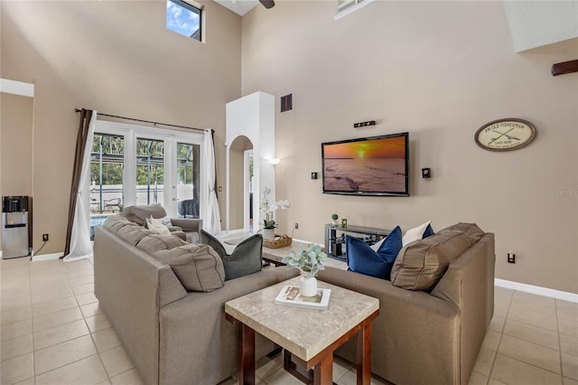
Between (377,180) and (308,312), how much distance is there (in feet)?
11.1

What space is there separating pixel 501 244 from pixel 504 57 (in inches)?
91.2

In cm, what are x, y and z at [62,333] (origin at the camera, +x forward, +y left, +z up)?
(236, 195, -122)

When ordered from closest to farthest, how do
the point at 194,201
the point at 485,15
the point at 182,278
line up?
the point at 182,278
the point at 485,15
the point at 194,201

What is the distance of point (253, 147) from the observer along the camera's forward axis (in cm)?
654

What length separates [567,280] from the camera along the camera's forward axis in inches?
121

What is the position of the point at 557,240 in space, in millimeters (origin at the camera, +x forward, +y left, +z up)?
(3123, -3055, -549)

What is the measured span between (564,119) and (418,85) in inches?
68.3

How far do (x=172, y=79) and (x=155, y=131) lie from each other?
1193 mm

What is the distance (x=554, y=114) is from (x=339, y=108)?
2.95 meters

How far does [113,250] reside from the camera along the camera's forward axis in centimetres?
227

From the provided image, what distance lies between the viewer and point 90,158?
501 centimetres

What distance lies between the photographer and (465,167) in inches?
146

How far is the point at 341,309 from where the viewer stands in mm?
1474

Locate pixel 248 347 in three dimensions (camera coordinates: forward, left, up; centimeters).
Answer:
(160, 23, -90)

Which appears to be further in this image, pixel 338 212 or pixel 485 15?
pixel 338 212

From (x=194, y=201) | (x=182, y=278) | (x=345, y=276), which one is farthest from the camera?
(x=194, y=201)

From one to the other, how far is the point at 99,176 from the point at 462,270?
233 inches

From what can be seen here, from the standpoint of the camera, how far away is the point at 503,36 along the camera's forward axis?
3371mm

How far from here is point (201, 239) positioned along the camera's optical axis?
2.01m

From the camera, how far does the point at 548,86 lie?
10.2ft

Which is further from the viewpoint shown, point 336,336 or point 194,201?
point 194,201
